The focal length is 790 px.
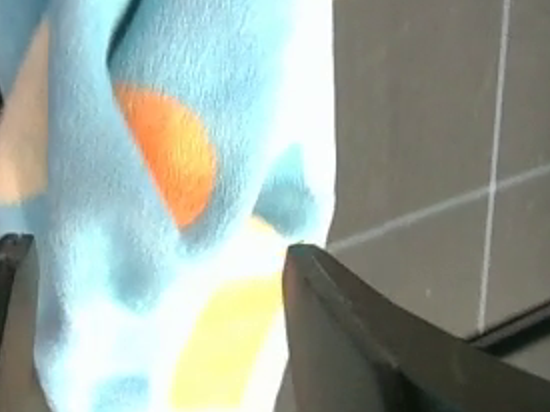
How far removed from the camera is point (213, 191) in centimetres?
19.8

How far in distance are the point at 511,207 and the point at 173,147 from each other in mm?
195

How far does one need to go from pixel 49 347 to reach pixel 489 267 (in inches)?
8.05

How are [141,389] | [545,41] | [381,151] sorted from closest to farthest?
[141,389] → [381,151] → [545,41]

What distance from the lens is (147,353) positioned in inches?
9.99

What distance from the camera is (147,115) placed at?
0.613 feet

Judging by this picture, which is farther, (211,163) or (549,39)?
(549,39)

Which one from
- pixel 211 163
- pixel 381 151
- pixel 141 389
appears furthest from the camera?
pixel 381 151

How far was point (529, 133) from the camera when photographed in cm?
33.0

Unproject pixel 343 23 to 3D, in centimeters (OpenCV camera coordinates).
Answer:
(2.2, -6.0, 25.9)

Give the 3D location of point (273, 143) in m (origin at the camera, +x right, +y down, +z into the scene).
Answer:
(-0.001, -0.016, 0.203)

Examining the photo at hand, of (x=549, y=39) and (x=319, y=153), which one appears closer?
(x=319, y=153)

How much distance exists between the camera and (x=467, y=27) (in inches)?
11.40

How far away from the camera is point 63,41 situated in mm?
171

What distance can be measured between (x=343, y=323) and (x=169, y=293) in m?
0.099

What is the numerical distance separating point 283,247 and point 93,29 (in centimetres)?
11.7

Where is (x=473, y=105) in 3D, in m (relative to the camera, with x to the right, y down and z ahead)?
(0.074, -0.039, 0.306)

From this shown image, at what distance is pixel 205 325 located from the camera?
26.8 centimetres

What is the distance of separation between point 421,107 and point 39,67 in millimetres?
156

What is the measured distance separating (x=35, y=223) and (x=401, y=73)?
14.5 cm

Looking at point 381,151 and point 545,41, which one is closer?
point 381,151

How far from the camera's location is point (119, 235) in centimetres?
18.7

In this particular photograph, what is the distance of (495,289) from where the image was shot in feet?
1.172
